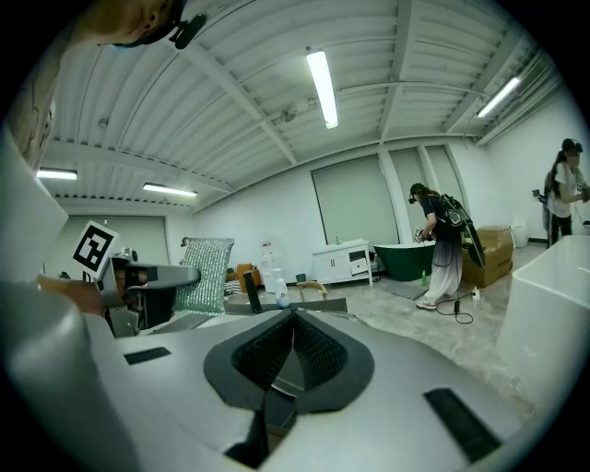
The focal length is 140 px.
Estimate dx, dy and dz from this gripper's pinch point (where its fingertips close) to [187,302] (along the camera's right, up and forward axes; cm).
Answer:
(-15.6, -4.1, 6.3)

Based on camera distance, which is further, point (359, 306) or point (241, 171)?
point (241, 171)

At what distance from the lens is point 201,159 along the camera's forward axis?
2129 millimetres

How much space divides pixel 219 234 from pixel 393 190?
15.012ft

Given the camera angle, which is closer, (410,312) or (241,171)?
(410,312)

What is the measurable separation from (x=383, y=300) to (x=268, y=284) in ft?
7.448

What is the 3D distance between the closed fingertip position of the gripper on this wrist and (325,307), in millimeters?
467

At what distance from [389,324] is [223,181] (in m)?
4.218

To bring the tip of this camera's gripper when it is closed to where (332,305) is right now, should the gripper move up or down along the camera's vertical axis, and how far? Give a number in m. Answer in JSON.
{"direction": "down", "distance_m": 0.201}

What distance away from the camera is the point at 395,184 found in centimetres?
242.8

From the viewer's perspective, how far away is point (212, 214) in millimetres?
3886

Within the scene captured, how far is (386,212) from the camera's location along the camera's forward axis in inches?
103.63

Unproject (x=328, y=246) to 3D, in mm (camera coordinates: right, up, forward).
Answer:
(714, -119, 2908)

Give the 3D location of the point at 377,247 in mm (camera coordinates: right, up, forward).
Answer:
(1437, -112, 2215)

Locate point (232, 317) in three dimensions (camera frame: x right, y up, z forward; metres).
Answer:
(-0.289, -0.355, 0.565)

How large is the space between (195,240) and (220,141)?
101.32 inches

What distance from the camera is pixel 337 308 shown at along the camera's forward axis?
479mm

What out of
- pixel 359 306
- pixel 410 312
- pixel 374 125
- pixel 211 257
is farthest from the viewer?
pixel 374 125

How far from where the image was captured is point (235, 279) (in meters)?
3.379

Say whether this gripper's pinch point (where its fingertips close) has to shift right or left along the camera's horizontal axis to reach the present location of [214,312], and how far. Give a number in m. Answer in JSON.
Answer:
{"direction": "left", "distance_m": 0.113}

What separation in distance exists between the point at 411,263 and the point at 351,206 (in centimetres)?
162.6

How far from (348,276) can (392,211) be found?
1707mm

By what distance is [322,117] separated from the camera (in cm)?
181.5

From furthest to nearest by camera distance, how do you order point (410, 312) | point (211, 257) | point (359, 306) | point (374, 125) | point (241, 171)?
point (241, 171), point (374, 125), point (359, 306), point (410, 312), point (211, 257)

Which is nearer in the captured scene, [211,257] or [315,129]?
[211,257]

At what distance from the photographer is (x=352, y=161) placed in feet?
9.095

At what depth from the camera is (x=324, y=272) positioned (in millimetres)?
2490
